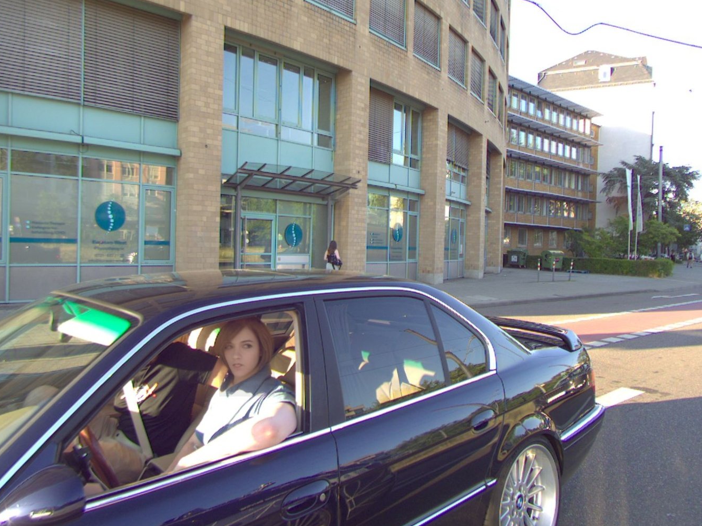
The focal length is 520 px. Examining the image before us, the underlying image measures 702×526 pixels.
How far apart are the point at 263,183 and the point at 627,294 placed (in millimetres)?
15210

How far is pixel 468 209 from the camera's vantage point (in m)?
25.8

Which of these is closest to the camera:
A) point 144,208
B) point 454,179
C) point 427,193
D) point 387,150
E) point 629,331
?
point 629,331

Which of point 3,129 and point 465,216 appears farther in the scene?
point 465,216

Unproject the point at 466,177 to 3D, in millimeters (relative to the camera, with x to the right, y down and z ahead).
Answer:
(5631, -4041, 25819)

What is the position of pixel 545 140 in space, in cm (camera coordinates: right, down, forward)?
(1926, -1172, 5224)

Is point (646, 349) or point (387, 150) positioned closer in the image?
point (646, 349)

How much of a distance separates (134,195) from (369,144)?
8523mm

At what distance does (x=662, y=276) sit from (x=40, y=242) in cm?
3466

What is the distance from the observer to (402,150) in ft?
65.5

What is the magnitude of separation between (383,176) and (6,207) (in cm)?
1196

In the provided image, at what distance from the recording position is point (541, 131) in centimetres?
5226

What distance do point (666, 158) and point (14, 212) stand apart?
54.7 m

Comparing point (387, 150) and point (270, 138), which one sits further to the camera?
point (387, 150)

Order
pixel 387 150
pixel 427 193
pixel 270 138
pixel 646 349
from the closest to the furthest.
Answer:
1. pixel 646 349
2. pixel 270 138
3. pixel 387 150
4. pixel 427 193

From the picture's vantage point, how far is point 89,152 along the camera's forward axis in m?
11.8

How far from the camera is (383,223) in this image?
1913 cm

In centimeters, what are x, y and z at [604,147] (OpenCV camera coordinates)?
(2972, -1313, 6213)

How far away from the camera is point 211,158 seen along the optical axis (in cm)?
1299

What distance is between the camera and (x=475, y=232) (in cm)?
2569

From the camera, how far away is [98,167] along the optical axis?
14.2 metres

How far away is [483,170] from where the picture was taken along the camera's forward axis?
1001 inches

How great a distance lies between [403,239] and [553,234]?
40.8 metres
